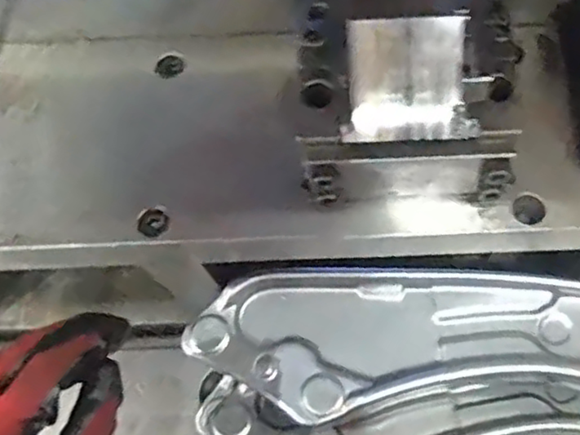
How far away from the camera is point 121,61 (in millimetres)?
482

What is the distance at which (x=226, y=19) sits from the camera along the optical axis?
46.7 centimetres

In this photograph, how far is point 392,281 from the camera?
49.6 cm

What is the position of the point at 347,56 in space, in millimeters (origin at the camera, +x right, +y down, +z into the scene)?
(32, -89, 359)

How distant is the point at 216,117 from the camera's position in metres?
0.472

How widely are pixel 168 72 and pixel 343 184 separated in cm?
16.5

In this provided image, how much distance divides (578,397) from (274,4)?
366 millimetres

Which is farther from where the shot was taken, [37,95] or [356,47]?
[37,95]

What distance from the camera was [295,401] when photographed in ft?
1.544

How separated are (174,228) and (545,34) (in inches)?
11.42

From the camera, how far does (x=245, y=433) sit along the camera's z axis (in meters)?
0.508

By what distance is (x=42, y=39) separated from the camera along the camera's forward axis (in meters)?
0.490

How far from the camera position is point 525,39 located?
1.430ft

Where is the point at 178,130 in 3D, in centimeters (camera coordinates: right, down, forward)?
(-7.6, -6.1, 47.5)

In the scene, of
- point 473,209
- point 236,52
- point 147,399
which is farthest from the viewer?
point 147,399

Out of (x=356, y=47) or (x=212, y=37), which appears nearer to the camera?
(x=356, y=47)

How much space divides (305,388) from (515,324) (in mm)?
162

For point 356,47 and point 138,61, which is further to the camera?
point 138,61

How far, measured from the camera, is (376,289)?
1.641 ft

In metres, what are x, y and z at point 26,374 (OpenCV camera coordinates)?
(-0.136, 0.082, 0.365)

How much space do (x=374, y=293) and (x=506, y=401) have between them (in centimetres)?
13.2

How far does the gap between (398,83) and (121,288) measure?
373 mm

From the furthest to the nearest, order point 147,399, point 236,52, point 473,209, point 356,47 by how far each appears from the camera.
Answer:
point 147,399 → point 236,52 → point 473,209 → point 356,47
